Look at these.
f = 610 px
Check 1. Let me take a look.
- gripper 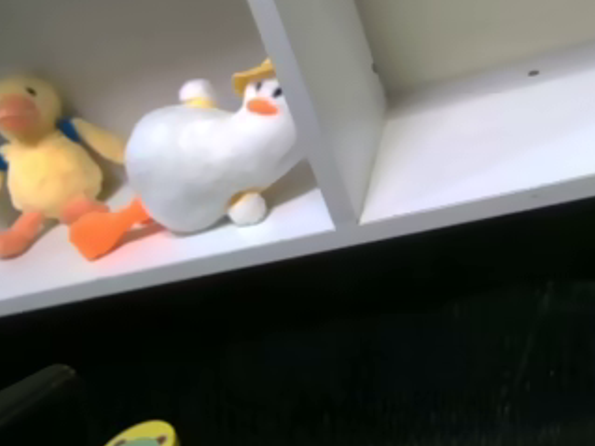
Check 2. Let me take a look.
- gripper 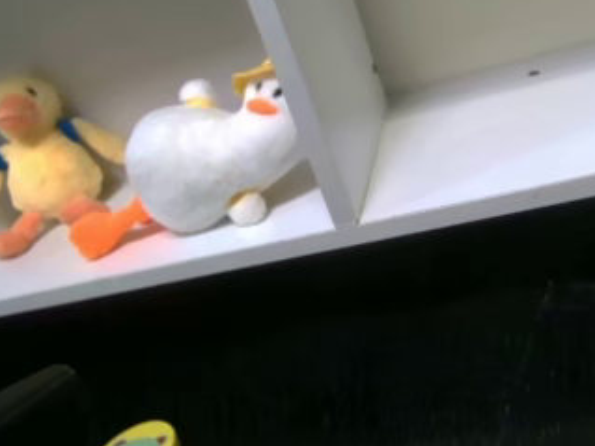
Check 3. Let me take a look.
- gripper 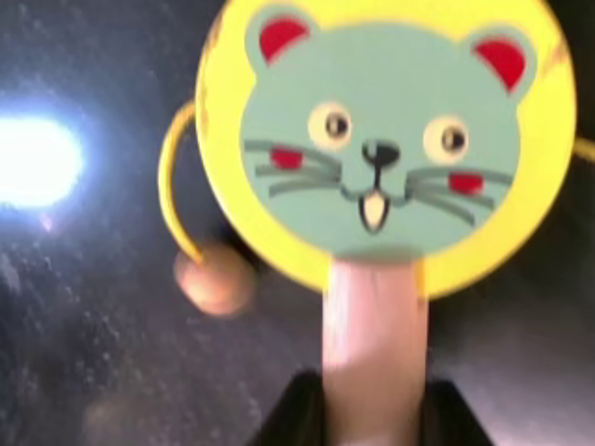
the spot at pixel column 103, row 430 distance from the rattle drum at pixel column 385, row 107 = 5 inches
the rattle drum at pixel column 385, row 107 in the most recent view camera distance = 3 inches
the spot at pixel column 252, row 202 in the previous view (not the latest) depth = 15 inches
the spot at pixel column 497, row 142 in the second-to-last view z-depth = 14 inches
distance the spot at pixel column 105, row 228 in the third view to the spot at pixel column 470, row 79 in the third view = 4 inches
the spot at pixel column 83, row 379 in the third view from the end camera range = 17 inches
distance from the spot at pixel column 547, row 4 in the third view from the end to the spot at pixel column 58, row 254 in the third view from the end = 16 inches
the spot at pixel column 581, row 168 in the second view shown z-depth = 12 inches
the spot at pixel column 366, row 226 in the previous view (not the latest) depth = 13 inches
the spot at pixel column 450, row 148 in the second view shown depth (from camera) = 15 inches
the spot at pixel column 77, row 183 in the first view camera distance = 20 inches
